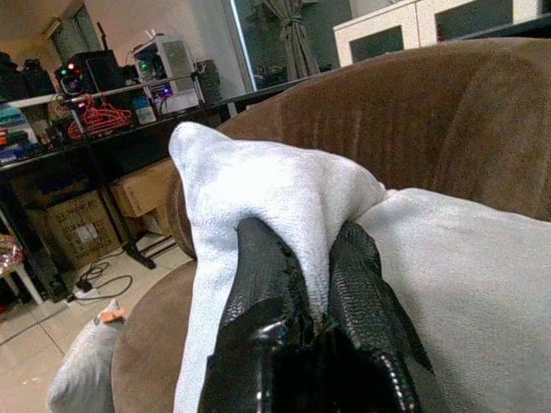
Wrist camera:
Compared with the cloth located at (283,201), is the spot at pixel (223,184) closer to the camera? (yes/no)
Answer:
No
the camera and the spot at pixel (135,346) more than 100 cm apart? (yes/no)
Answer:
No
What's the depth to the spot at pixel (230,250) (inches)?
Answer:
Somewhere near 4.2 in.
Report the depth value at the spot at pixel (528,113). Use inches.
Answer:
Its depth is about 14.5 in.
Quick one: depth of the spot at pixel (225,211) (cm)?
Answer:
Close to 9.8 cm.
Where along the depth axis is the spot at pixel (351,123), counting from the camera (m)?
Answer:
Roughly 0.693 m from the viewpoint.
